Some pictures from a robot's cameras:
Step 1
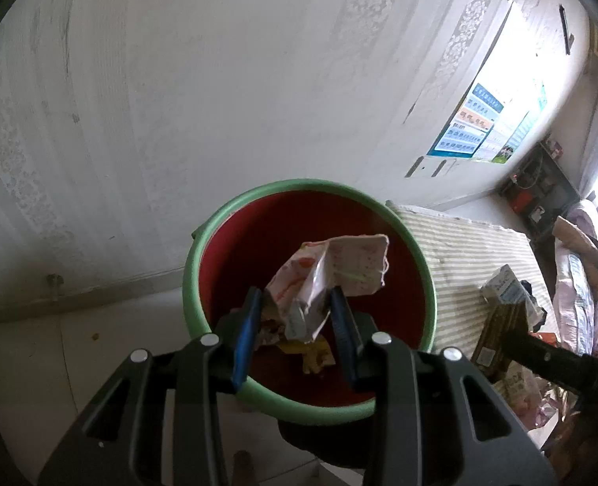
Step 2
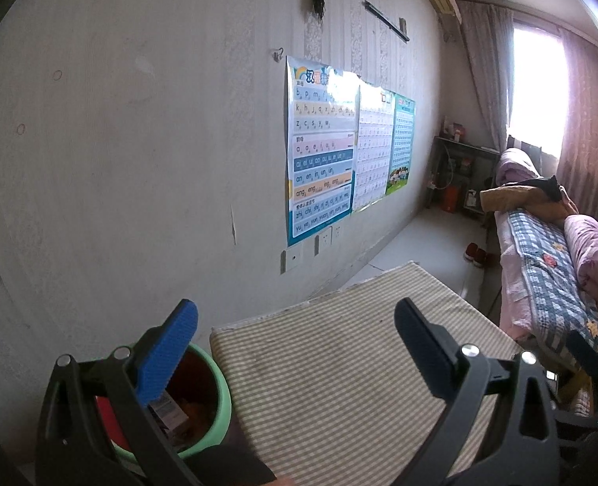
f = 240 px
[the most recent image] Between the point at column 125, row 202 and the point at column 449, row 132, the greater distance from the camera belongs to the point at column 449, row 132.
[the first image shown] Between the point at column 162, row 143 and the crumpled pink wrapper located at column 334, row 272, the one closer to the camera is the crumpled pink wrapper located at column 334, row 272.
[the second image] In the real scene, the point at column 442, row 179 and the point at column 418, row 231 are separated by 32.7 in, point to point.
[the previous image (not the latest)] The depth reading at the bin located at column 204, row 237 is 7.8 in.
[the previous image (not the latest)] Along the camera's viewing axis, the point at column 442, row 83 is 15.0 in out.
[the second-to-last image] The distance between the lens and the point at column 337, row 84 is 12.5 in.
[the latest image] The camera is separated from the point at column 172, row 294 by 20.9 in.
